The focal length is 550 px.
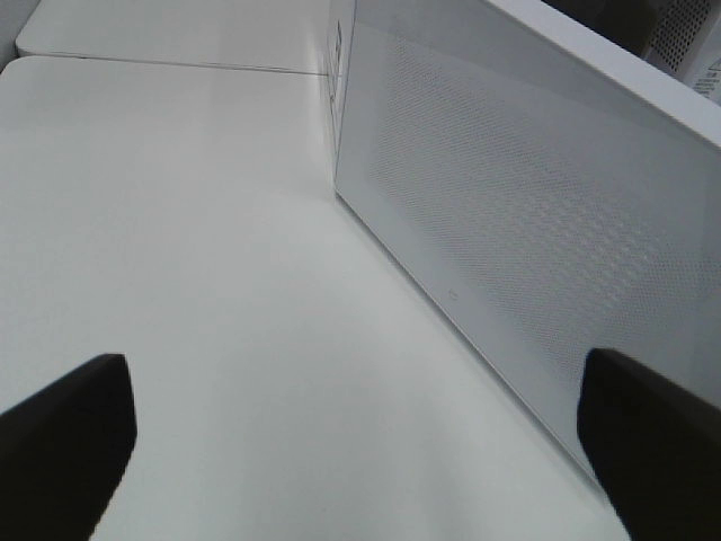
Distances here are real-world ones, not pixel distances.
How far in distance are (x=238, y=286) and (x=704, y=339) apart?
33.5 centimetres

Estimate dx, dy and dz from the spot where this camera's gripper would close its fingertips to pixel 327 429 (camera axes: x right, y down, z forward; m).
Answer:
(-0.022, 0.098, 0.272)

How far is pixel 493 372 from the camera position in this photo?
1.454ft

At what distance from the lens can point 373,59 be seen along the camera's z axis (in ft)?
1.41

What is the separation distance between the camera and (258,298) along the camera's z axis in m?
0.47

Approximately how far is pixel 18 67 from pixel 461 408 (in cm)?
62.2

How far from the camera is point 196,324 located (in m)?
0.44

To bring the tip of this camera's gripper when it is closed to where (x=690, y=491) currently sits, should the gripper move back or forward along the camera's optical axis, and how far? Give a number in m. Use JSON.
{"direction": "back", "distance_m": 0.034}

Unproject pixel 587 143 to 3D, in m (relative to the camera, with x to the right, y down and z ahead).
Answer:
(0.121, -0.054, 0.295)

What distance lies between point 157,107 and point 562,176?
0.48 m

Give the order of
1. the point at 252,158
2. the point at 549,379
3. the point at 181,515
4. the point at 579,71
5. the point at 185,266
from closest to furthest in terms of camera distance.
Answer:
the point at 579,71
the point at 181,515
the point at 549,379
the point at 185,266
the point at 252,158

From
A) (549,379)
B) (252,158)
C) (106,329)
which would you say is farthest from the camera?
(252,158)

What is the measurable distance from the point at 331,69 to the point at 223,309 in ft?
1.11

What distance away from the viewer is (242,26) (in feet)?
2.57

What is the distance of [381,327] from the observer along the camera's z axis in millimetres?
459

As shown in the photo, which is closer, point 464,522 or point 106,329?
point 464,522

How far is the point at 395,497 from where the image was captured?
0.37 m

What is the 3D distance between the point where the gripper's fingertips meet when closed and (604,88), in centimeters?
22.5

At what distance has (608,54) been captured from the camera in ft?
0.93

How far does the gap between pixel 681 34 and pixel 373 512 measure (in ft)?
1.49

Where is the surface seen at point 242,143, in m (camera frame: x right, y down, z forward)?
(-0.125, -0.111, 0.604)

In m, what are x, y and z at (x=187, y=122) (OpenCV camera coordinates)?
(-0.189, -0.137, 0.619)

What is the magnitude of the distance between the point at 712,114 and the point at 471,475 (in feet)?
0.87

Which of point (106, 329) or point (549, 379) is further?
point (106, 329)

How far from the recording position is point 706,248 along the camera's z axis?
259 millimetres

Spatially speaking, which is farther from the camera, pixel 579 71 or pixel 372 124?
pixel 372 124

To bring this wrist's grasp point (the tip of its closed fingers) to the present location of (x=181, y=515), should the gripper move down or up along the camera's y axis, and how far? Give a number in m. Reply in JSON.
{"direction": "down", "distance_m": 0.134}
